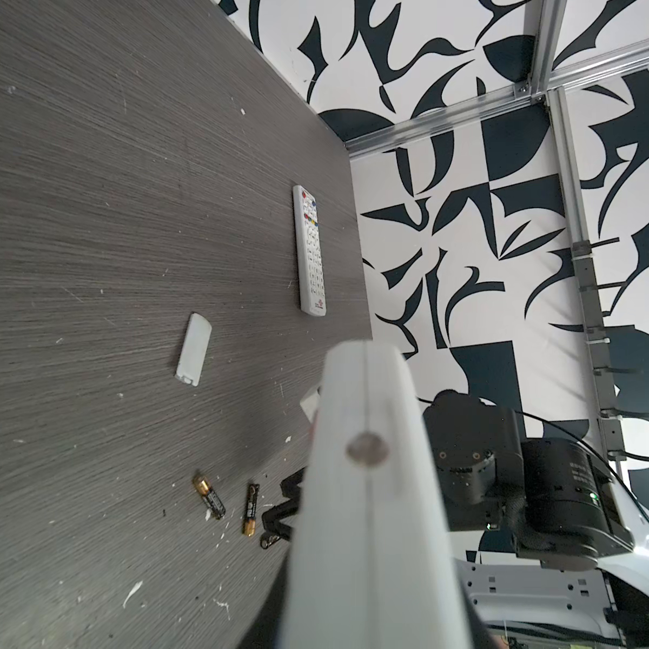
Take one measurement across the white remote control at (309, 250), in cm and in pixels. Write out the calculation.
Actual size ≈ 18.4 cm
Opposite edges: (305, 189), (314, 315)
Size in pixels = √((314 - 305)² + (315 - 189)²) = 126 px
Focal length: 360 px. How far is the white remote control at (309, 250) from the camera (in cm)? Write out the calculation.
Depth = focal length × actual size / size in pixels = 360 × 18.4 / 126 = 52.6 cm
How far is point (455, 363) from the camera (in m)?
0.822
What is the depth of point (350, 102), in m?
0.730
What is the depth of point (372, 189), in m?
0.883
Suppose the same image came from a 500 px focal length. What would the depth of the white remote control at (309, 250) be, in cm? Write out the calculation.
Depth = focal length × actual size / size in pixels = 500 × 18.4 / 126 = 73.0 cm
